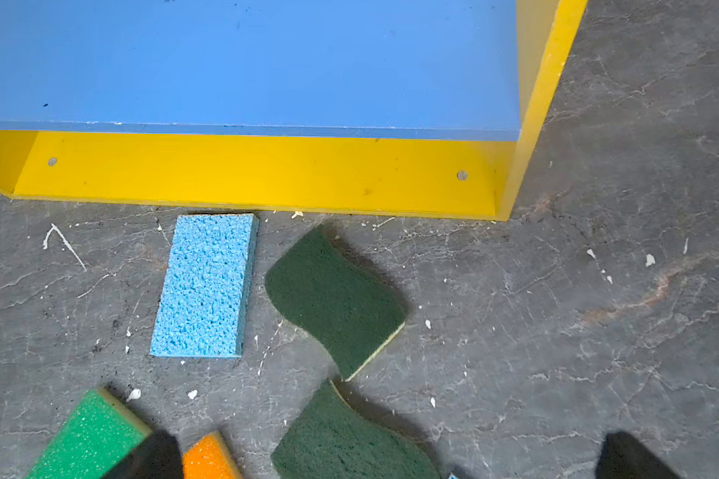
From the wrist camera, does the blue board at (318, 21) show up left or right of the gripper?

left

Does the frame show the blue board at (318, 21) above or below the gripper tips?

above

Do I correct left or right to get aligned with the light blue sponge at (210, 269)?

left

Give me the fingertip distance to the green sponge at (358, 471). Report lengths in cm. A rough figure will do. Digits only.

27

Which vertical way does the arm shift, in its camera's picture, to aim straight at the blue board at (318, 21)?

up

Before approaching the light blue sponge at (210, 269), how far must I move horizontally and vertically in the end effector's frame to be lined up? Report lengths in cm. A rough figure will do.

left 16, down 15

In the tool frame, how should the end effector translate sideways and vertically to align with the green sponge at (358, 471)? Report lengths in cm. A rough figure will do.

left 2, down 23

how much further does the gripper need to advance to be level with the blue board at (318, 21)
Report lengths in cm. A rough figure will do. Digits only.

29

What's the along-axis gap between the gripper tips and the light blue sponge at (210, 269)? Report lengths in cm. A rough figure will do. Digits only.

28

